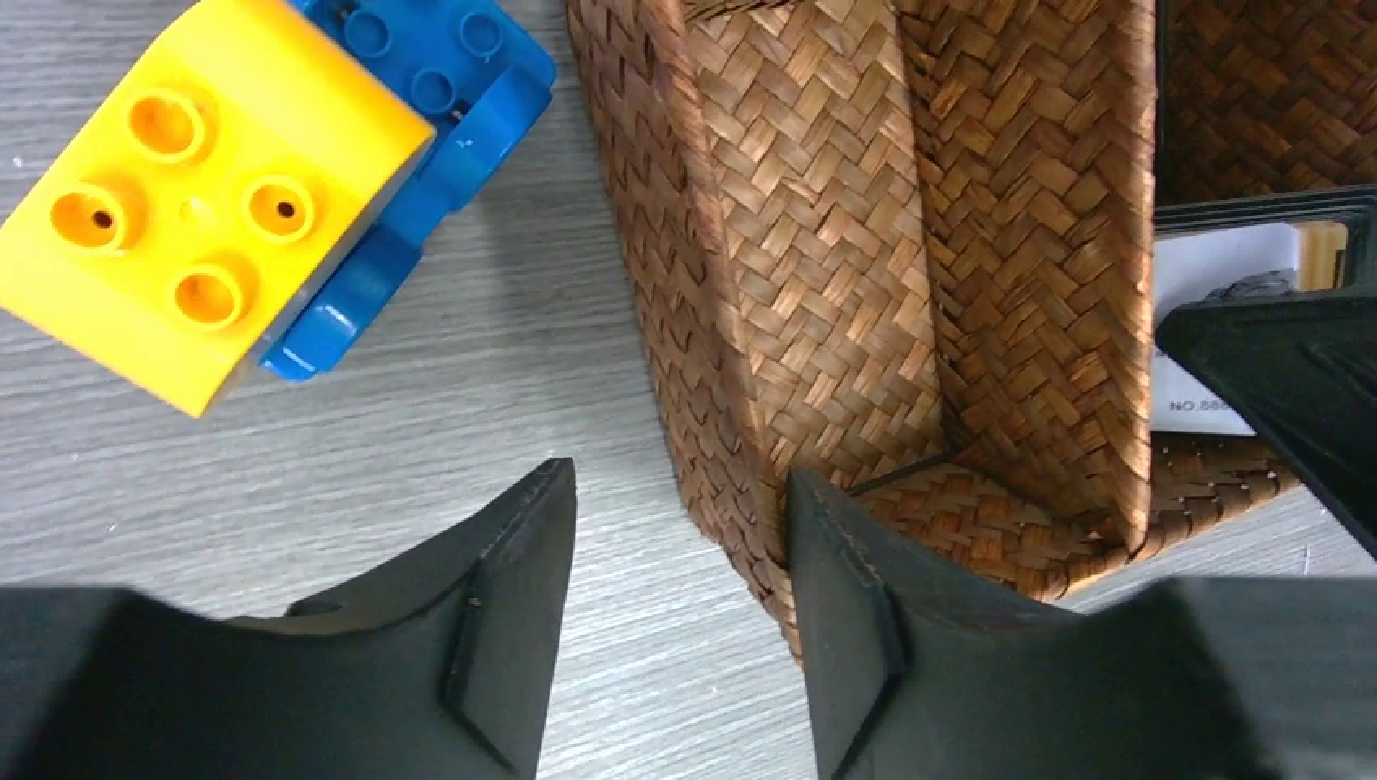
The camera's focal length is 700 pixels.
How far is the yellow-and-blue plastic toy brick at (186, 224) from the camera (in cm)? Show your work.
True size ≈ 5.9 cm
Opposite edges: (81, 352), (335, 45)
Size in the image = √((335 − 81)² + (352 − 45)²) = 398 px
Distance = focal length × true size ÷ size in the image = 700 × 5.9 ÷ 398 = 10.4 cm
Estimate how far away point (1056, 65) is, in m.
0.158
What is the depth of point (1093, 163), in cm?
15.7
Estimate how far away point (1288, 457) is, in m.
0.168
